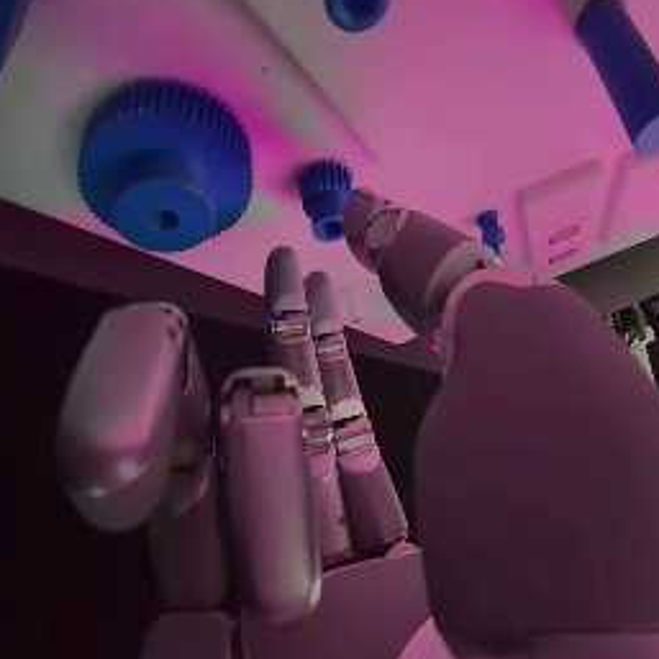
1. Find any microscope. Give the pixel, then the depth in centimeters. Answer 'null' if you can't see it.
null
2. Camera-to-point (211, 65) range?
about 9.1 cm
